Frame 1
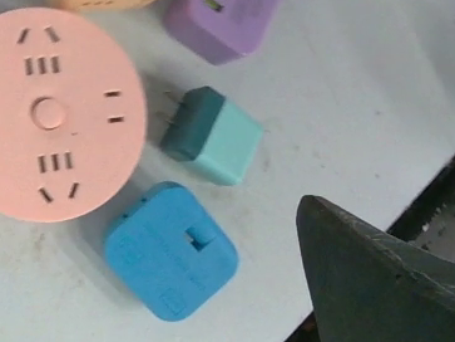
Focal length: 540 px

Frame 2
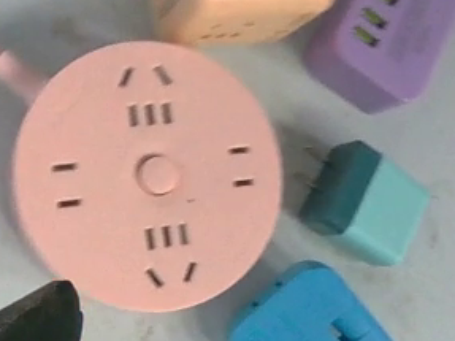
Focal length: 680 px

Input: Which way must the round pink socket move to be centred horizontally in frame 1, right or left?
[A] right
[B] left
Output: A
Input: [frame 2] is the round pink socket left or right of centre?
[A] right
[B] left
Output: B
